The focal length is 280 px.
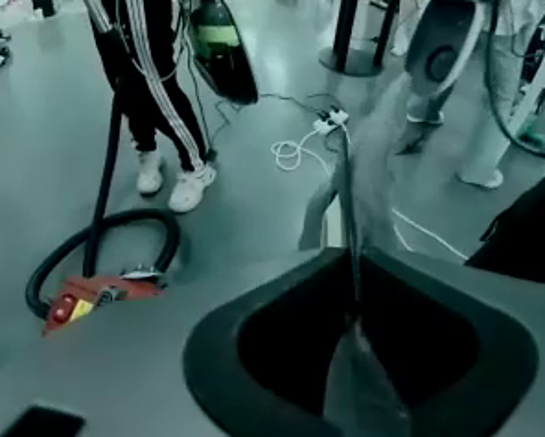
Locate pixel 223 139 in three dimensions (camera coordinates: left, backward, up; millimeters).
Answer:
(259, -1410, 389)

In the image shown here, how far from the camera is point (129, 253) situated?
3.435ft

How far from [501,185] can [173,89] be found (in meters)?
1.61

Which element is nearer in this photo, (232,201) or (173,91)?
(173,91)

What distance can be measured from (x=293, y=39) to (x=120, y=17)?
2.08 m

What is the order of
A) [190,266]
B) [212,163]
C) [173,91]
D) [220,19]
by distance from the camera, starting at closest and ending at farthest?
1. [220,19]
2. [173,91]
3. [190,266]
4. [212,163]

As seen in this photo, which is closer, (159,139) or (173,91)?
(173,91)

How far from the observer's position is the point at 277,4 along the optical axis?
2.95 metres

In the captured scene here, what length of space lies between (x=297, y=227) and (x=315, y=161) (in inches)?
15.03

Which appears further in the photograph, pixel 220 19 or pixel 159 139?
pixel 159 139

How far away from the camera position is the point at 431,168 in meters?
1.27

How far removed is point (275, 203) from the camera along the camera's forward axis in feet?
3.88

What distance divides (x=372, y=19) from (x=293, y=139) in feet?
9.12

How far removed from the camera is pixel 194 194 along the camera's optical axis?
1.16 metres

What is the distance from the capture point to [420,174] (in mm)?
1253

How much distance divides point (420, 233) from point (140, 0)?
48.97 inches

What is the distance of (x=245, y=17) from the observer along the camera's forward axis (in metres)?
2.58

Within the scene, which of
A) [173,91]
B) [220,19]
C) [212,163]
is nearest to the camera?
[220,19]

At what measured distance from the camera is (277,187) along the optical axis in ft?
4.04

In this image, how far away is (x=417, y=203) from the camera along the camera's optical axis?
115.1 cm

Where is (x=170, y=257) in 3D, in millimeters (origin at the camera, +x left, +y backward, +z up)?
(337, -982, -136)

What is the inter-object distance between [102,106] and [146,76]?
1086 millimetres

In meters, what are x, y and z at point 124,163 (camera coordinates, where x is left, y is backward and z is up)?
(0.709, -1.307, 0.219)
